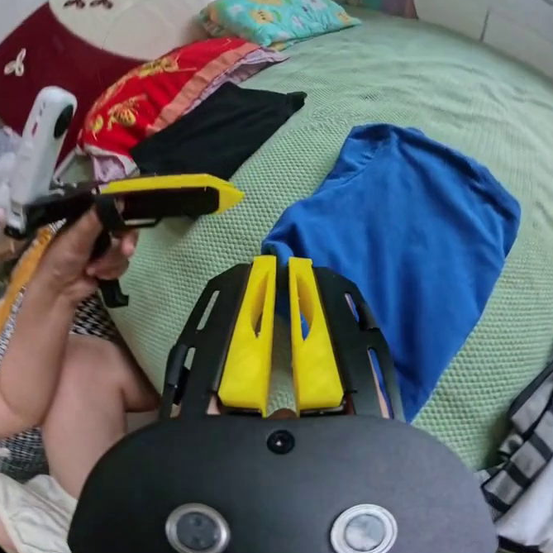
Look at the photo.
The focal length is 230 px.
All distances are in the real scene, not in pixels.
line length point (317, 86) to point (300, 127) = 16.8 cm.
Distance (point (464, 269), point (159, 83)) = 66.4 cm.
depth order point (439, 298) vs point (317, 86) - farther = Point (317, 86).
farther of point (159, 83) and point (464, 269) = Point (159, 83).
